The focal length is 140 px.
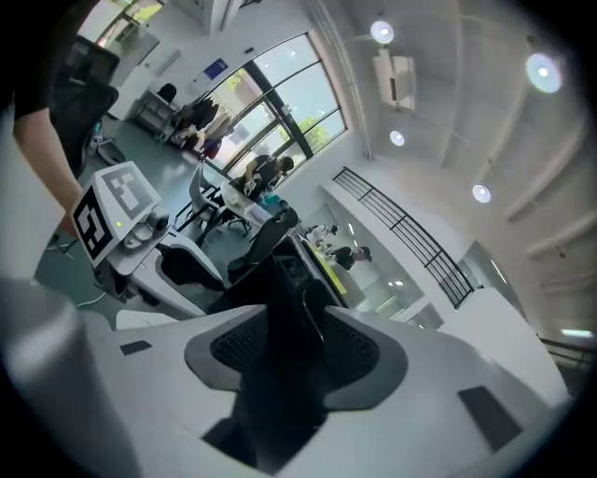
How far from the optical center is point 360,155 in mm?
5228

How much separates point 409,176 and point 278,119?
15.559ft

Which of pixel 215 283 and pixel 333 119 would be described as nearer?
pixel 215 283

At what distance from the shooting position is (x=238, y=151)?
137.20 inches

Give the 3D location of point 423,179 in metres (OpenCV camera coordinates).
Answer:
(4.376, -1.975, 3.692)

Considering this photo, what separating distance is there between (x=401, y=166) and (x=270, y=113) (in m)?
4.847

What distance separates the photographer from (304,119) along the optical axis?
11.887 feet

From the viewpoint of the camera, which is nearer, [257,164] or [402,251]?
[257,164]

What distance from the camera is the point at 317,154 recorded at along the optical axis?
179.24 inches

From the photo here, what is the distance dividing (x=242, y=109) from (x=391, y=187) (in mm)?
5166

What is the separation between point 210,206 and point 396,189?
537.2 centimetres

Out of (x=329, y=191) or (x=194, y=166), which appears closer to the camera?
(x=194, y=166)

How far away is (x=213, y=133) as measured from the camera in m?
2.447

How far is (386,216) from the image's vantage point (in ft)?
13.565

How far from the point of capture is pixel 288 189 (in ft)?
16.538

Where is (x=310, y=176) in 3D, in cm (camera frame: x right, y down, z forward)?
(47.8, -225.4, 504.5)

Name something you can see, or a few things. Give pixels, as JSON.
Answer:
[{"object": "dark fridge", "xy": [284, 309]}]

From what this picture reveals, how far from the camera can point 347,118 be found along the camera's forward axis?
385.5 cm
